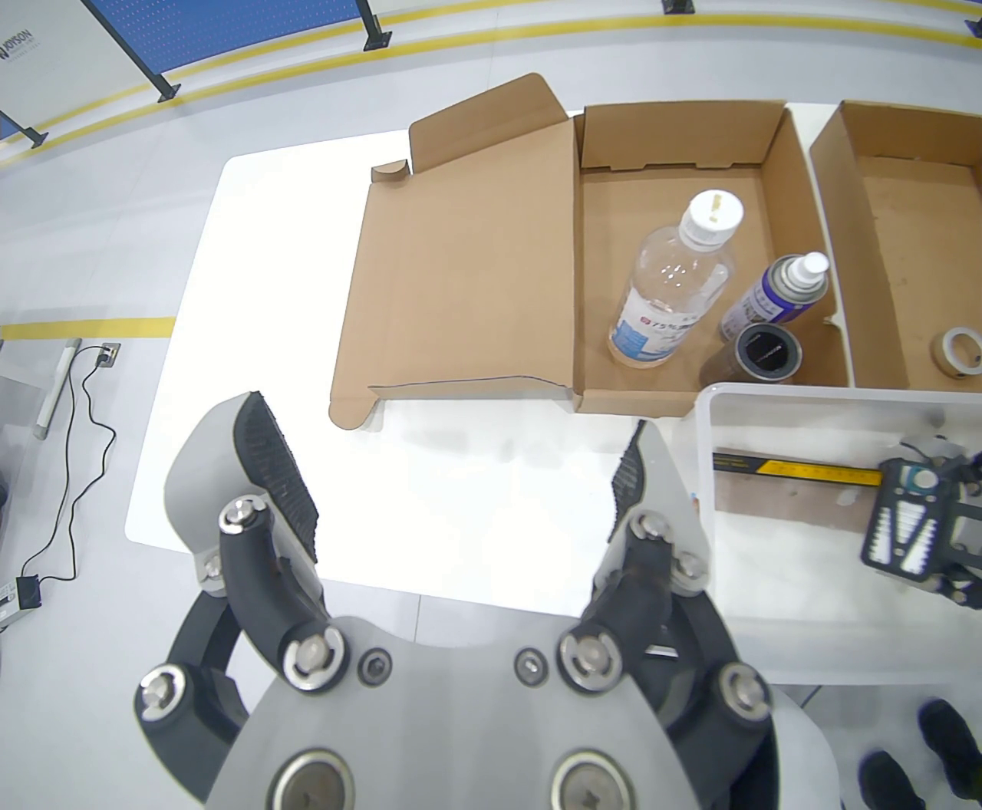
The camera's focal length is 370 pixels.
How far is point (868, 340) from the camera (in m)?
0.312
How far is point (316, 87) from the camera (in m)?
1.799
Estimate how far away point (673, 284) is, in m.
0.243
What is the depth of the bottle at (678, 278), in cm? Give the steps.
Physical size: about 6.3 cm
Opposite edges: (636, 260), (720, 296)
Size in pixels = sqrt((720 - 636)^2 + (296 - 260)^2) = 91 px
Depth = focal length * physical size / size in pixels = 370 * 6.3 / 91 = 25.6 cm
